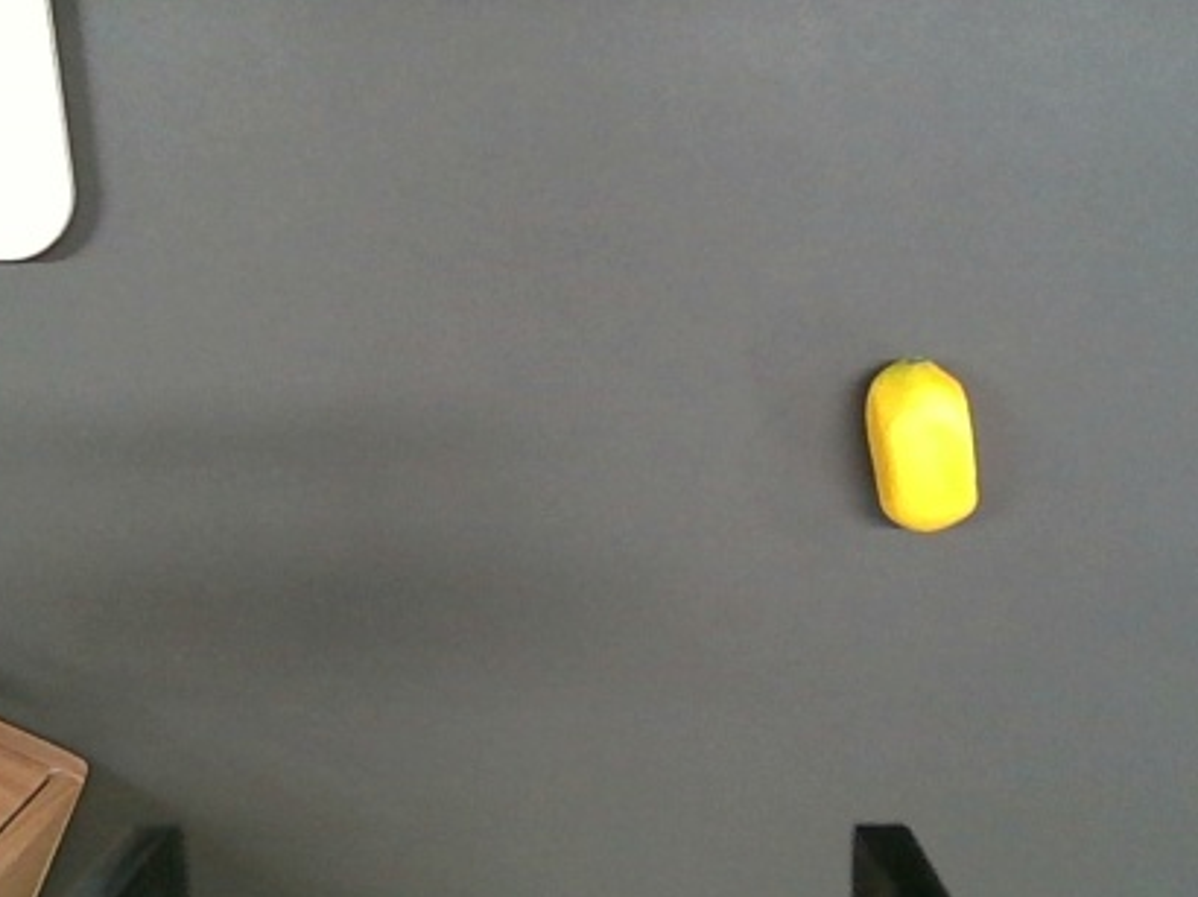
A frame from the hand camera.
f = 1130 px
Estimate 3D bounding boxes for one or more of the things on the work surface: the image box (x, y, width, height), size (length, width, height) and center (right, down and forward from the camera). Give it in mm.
1. yellow block: [865, 359, 114, 173]; [77, 44, 45]; [146, -5, 526] mm

